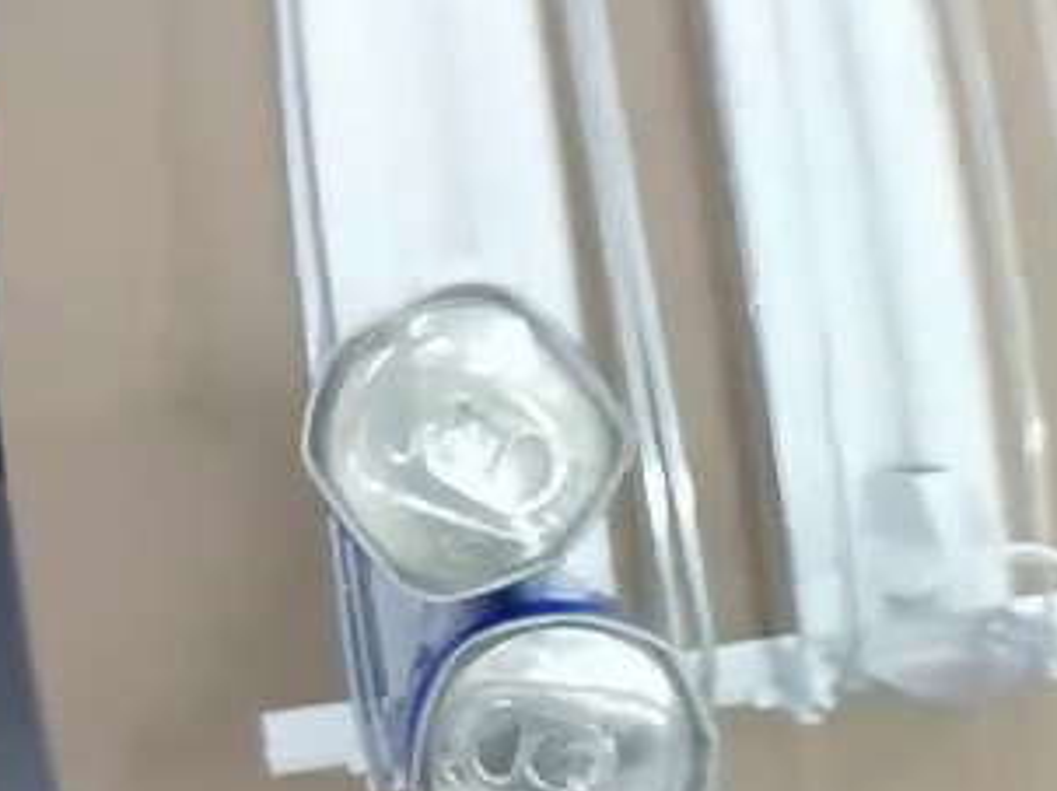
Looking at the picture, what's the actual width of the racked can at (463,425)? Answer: 5.0 centimetres
